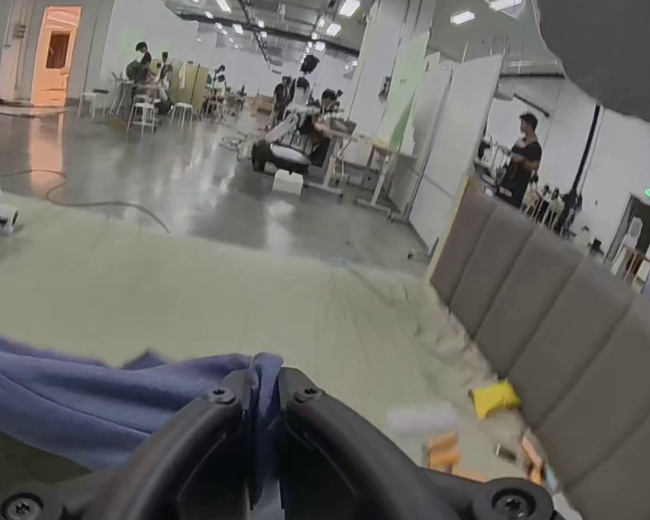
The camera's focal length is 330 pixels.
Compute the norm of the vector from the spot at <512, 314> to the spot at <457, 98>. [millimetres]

I'd say 2641 mm.

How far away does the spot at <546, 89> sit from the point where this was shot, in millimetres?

Its depth is about 6196 mm.

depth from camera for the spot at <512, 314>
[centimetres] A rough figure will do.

Looks like 71 cm.

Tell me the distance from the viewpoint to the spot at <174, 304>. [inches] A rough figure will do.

25 in, roughly.

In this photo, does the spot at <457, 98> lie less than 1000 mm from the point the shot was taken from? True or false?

false

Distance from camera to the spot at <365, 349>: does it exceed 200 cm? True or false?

false

